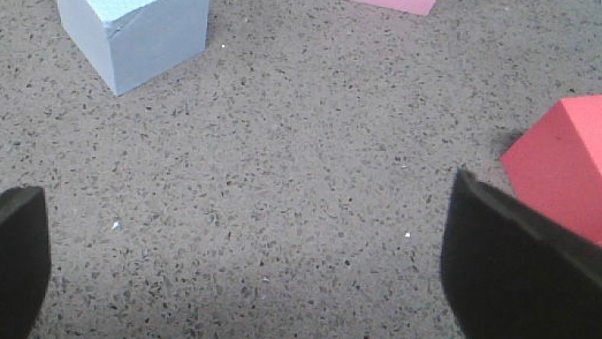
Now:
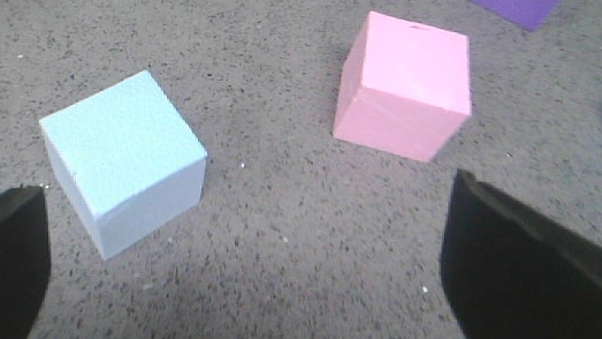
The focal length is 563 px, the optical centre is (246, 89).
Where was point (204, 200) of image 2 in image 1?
[209, 48]
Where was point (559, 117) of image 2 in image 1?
out of view
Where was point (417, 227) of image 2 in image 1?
[419, 69]
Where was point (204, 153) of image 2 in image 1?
out of view
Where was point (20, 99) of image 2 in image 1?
out of view
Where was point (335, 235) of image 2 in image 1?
[338, 76]
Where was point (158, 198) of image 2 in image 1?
[164, 24]
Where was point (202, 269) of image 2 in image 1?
[210, 103]
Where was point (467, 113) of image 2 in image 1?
out of view
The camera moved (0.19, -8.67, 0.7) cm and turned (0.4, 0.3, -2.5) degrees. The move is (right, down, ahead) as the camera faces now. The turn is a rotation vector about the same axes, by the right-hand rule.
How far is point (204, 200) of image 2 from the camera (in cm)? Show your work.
In image 1: (209, 48)
Lens distortion: small
Without the rotation = (209, 48) rotated by (-0.4, -0.3, 2.5) degrees = (208, 50)
Disparity in y = 50 - 200 = -150 px
Pixels from centre = 50 - 89 = -39 px
Depth = (focal length × move down - pixels from centre × move ahead) / disparity = (563 × (-8.67) - (-39) × 0.7) / (-150) = (-4881.21 - (-27.3)) / (-150) = -4853.91 / (-150) = 32.4 cm
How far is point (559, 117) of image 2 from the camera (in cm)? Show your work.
In image 1: out of view, so can't triangulate
Estimated depth ≈ 40.0 cm
